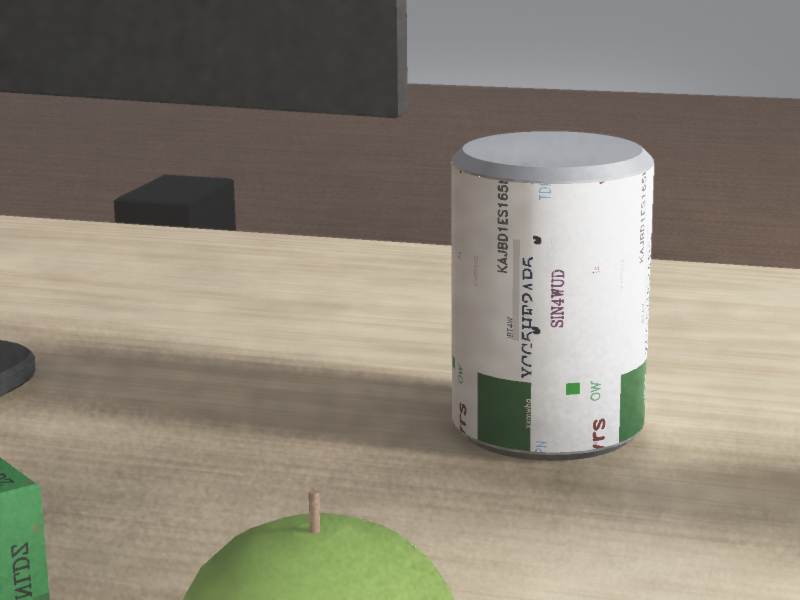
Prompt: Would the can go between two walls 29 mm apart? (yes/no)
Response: No

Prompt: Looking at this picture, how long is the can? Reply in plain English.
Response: About 125 mm.

